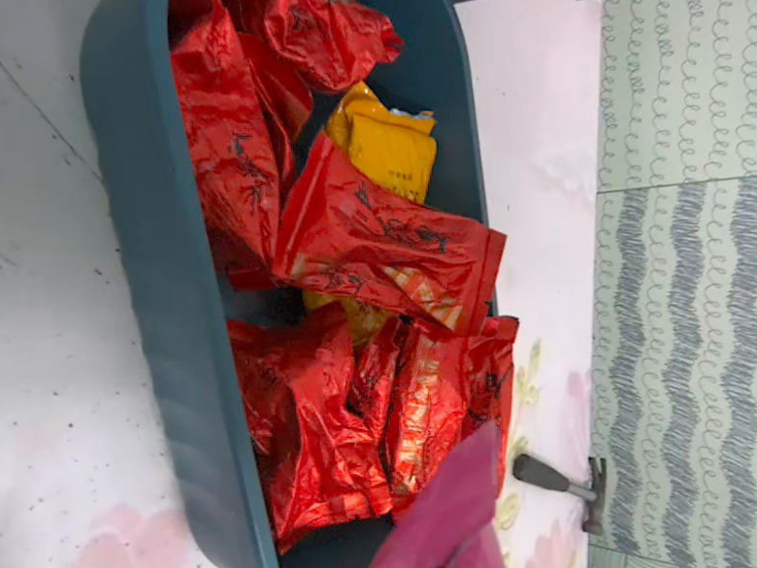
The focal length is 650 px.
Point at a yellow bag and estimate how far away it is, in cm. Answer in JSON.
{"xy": [387, 144], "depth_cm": 28.7}
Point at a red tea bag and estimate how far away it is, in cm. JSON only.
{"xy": [329, 34], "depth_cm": 25.6}
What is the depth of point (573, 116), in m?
0.56
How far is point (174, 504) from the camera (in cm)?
26.0
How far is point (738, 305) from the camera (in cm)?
61.8
